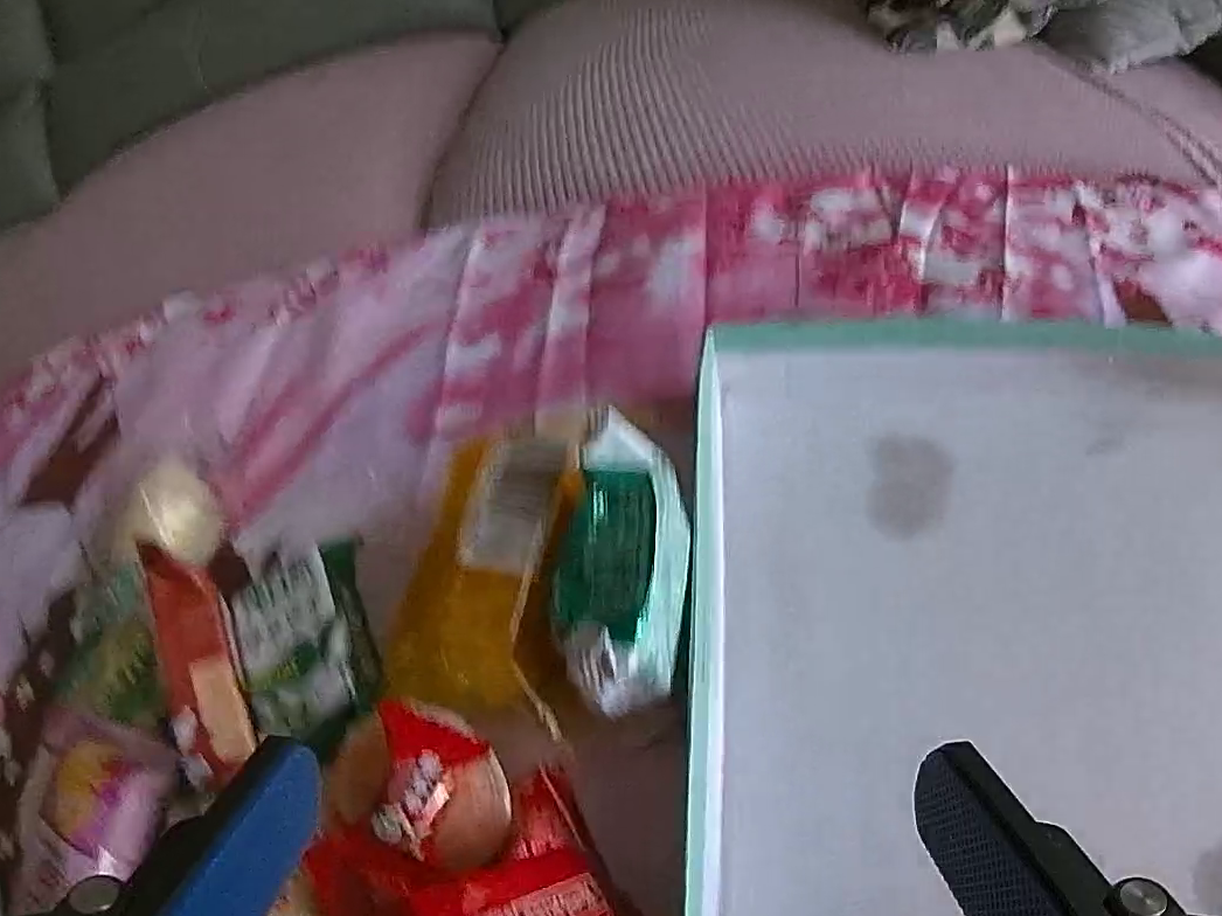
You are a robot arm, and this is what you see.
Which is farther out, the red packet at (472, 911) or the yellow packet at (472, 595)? yellow packet
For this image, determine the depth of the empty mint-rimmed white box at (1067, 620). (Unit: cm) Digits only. 19.3
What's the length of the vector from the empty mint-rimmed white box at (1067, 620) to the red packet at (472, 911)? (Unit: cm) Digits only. 19.0
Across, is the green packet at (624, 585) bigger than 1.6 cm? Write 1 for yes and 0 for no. 1
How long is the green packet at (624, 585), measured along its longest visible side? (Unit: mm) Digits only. 76
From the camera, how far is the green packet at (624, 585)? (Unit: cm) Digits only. 17.3
